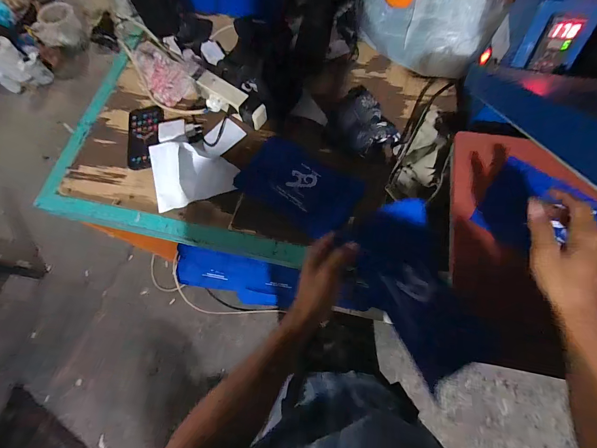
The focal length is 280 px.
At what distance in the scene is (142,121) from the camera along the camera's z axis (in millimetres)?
690

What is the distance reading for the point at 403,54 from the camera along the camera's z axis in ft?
2.12

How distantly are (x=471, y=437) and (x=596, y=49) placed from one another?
1341 mm

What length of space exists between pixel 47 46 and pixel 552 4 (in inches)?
112.55

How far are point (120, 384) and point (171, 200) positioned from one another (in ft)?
3.77

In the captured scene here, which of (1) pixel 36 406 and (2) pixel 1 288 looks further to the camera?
(2) pixel 1 288

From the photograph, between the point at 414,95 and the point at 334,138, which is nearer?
the point at 334,138

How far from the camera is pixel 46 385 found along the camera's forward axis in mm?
1240

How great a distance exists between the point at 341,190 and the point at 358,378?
37.1cm

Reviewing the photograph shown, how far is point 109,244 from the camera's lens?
144.9 cm

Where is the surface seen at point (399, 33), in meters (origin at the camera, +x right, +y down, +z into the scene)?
(0.228, -0.427, 0.633)

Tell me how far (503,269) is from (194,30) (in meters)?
0.92

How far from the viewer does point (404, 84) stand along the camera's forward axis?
2.299 feet

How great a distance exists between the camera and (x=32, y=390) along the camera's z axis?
119.6 centimetres

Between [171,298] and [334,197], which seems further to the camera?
[171,298]

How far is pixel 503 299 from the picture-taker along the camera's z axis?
16.68 inches

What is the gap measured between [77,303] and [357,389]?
1.49 meters

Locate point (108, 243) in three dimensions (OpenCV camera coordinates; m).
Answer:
(-0.975, 0.098, 1.445)

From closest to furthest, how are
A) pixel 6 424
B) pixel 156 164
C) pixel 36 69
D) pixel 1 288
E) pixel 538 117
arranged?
pixel 538 117, pixel 156 164, pixel 6 424, pixel 1 288, pixel 36 69

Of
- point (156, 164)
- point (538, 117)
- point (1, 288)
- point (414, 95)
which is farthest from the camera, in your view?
point (1, 288)

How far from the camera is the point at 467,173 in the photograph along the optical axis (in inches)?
19.20

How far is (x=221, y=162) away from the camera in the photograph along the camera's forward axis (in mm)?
650

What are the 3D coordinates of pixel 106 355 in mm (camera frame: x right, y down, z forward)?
(-891, 612, 1310)
